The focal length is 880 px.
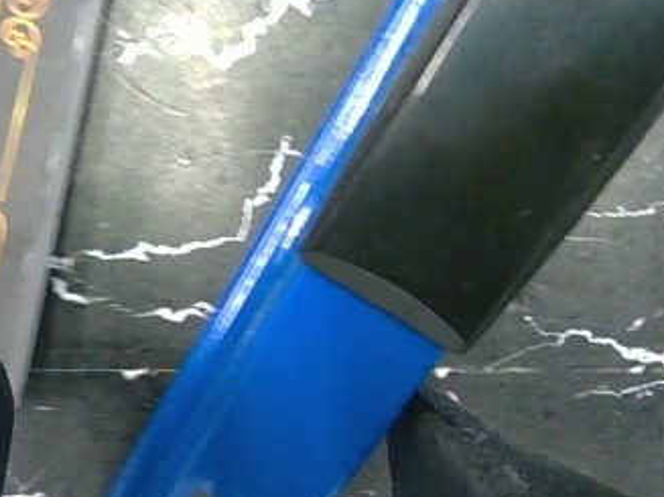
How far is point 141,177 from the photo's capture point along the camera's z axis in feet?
0.535

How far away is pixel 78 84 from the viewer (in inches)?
6.00

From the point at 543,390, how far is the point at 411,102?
3.39 inches

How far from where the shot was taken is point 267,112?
16.3cm

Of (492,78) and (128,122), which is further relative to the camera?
(128,122)

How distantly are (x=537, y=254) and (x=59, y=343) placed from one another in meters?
0.098

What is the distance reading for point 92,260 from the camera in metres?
0.164

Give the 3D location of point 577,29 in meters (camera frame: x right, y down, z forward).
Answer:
(0.026, -0.023, 0.099)

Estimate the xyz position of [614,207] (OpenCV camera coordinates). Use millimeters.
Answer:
(50, -7, 168)

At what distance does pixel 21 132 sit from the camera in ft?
0.490

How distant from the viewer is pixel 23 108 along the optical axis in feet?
0.490

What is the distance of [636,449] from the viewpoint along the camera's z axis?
0.569ft

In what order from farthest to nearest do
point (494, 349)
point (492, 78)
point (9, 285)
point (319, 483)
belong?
1. point (494, 349)
2. point (9, 285)
3. point (319, 483)
4. point (492, 78)

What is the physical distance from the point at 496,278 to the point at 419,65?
27 millimetres

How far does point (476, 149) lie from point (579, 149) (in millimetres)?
11

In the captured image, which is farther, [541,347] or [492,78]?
[541,347]

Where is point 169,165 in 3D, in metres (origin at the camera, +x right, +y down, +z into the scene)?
(-0.031, -0.015, 0.163)

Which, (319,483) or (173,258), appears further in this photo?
(173,258)

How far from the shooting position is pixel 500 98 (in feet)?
0.334

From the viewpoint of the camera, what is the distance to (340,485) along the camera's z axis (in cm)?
12.4

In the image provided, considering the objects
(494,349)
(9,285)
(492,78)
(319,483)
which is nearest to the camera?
(492,78)

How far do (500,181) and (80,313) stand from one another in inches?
3.67
